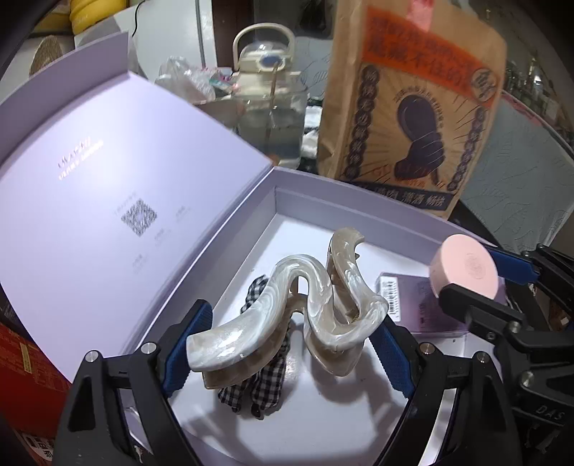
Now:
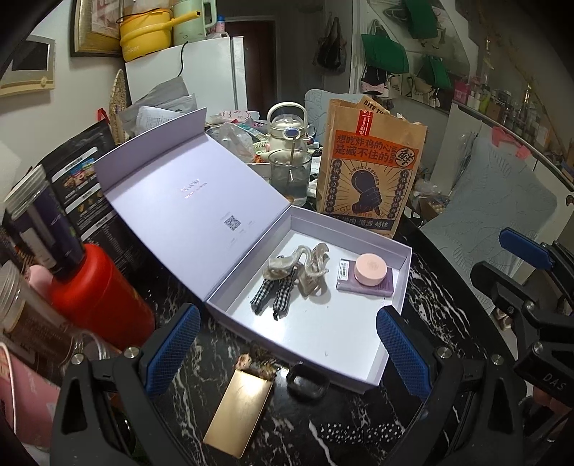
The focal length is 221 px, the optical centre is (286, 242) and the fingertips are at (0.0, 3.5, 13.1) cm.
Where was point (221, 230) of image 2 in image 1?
[116, 236]
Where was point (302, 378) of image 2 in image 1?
out of view
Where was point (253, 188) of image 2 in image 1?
[199, 141]
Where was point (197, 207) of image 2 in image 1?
[78, 191]
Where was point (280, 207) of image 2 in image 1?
[252, 173]
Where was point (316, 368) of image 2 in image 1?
out of view
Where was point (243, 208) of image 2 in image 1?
[171, 182]
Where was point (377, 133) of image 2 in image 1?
[443, 30]
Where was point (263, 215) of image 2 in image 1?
[213, 192]
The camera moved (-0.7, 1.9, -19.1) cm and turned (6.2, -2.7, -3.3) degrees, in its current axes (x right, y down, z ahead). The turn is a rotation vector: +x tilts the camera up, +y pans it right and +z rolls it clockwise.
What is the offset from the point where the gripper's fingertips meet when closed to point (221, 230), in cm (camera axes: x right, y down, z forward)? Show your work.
Match in image 1: (116, 236)
Lens distortion: too large to triangulate
Depth by eye ≈ 29.9 cm
Right of the camera ≈ -9.0 cm
Down from the camera ≈ -1.7 cm
Offset = (right, down, depth) - fingertips = (-9.0, -1.7, 29.9) - (0.0, 3.5, 13.1) = (-9.0, -5.2, 16.8) cm
If I closed now, would that point be between the fingertips? no
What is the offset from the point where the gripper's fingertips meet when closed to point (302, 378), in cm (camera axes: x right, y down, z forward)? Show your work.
Match in image 1: out of view, so can't triangulate
Depth by eye ≈ 20.1 cm
Right of the camera ≈ 1.7 cm
Down from the camera ≈ 14.4 cm
Offset = (right, down, depth) - fingertips = (1.7, 14.4, 20.1) - (0.0, 3.5, 13.1) = (1.7, 10.9, 7.0) cm
If I closed now, would that point be between the fingertips? no
